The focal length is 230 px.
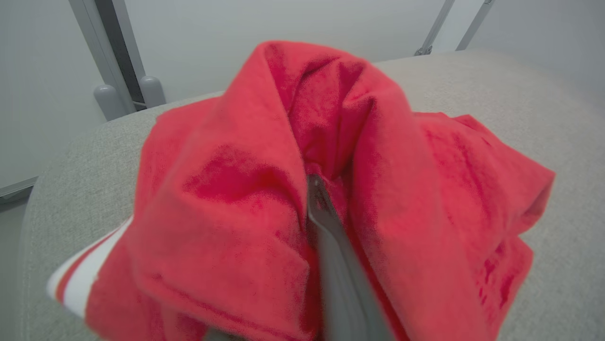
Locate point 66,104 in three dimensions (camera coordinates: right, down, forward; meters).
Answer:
(-0.427, -0.116, 0.400)

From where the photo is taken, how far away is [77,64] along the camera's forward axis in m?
0.37

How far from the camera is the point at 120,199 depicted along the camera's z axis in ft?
0.54

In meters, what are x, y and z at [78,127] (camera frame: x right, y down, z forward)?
(-0.437, -0.082, 0.436)

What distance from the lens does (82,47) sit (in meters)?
0.36

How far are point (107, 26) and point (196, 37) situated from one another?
0.15m

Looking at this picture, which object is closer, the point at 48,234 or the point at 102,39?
the point at 48,234

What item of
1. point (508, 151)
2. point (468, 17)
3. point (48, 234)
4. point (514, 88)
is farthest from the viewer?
point (468, 17)

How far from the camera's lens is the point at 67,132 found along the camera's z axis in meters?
0.43

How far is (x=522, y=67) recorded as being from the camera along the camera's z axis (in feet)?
1.60

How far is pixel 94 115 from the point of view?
0.44 meters

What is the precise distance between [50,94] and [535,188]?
629 millimetres

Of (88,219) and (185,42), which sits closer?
(88,219)

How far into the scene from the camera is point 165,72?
0.47 m

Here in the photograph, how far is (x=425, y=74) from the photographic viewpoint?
0.37m

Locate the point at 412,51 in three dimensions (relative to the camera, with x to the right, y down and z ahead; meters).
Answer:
(0.474, -0.494, 0.960)

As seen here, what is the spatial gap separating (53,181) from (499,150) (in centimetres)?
32.4

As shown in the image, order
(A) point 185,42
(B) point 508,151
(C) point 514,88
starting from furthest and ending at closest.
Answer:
(A) point 185,42 → (C) point 514,88 → (B) point 508,151

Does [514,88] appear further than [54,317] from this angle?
Yes

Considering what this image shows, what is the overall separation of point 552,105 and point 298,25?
21.11 inches

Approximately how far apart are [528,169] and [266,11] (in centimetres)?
55.6

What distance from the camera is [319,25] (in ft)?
2.00

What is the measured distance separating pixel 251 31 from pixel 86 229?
20.02 inches
